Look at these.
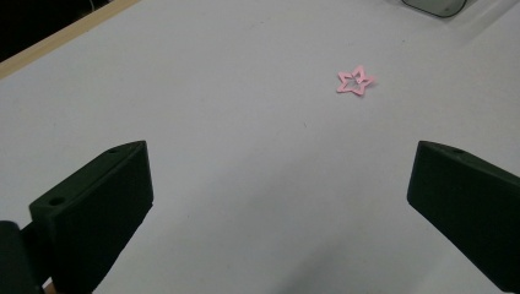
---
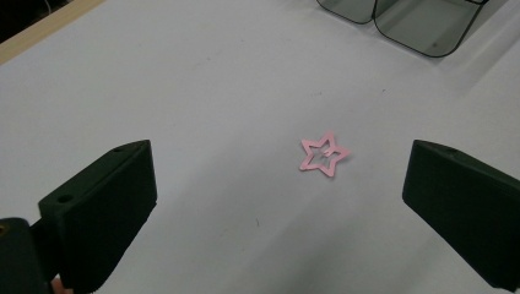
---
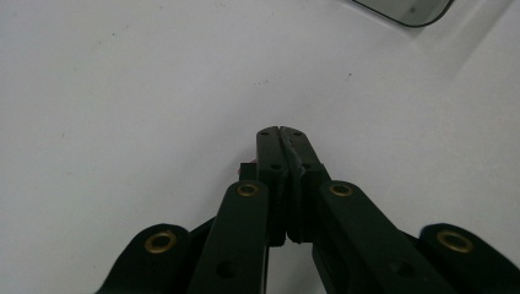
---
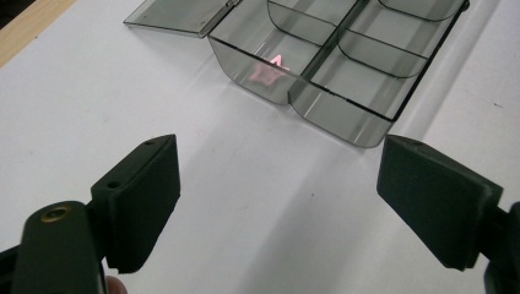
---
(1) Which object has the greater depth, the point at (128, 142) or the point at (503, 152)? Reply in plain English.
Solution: It's the point at (128, 142).
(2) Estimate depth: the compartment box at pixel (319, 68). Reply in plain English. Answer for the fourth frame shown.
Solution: Roughly 19.5 cm.
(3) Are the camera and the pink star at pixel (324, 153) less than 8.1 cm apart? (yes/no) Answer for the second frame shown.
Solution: no
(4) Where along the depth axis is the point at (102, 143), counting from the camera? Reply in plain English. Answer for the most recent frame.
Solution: Close to 20.3 cm.
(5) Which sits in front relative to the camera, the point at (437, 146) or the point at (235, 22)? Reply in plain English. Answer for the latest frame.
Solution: Looks like the point at (437, 146).
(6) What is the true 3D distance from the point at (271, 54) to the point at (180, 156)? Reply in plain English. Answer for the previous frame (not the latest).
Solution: About 7.2 cm, straight-line.
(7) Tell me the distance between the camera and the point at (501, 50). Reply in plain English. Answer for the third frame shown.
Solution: About 12.8 cm.
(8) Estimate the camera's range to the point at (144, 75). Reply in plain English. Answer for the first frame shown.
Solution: Approximately 27.5 cm.
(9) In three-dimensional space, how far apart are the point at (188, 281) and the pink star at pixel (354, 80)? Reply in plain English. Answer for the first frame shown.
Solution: I'd say 19.1 cm.
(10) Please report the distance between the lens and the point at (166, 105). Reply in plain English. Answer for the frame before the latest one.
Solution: I'd say 13.6 cm.
